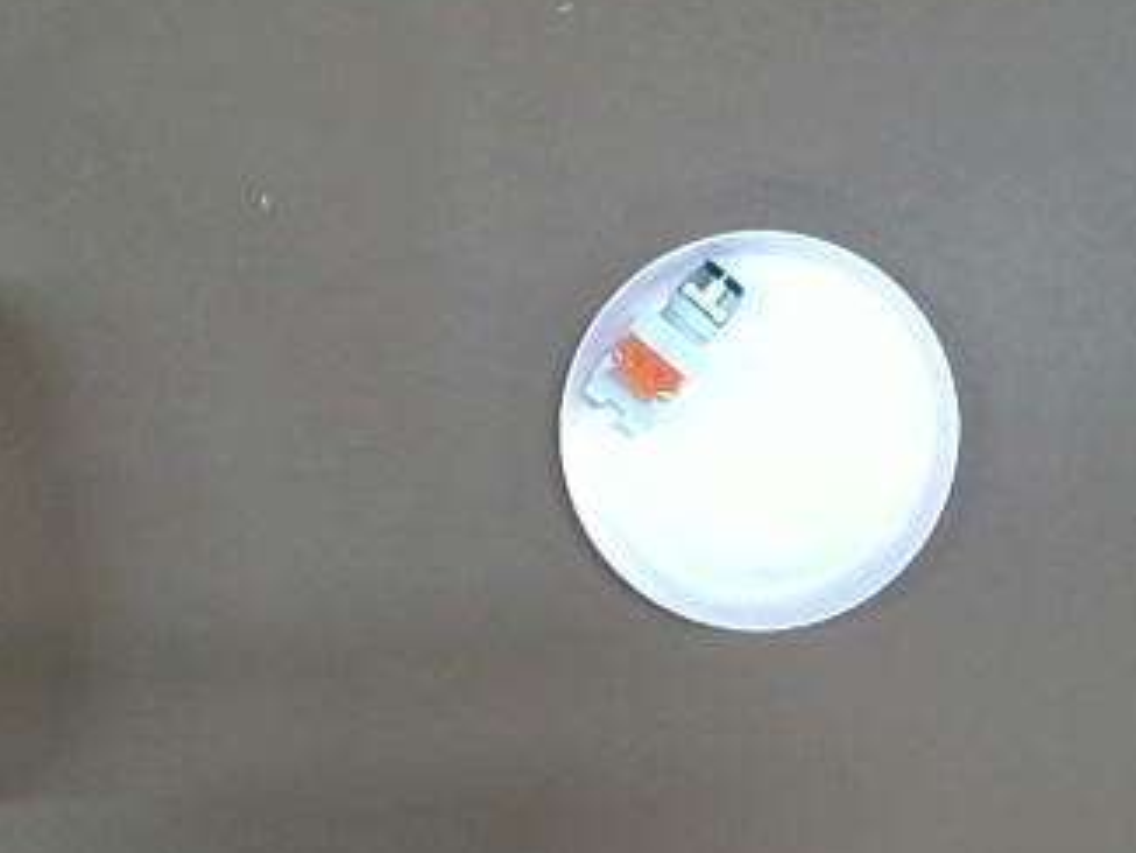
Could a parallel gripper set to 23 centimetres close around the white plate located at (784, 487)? Yes.
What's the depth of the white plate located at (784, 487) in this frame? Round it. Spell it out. Sixty-four centimetres.
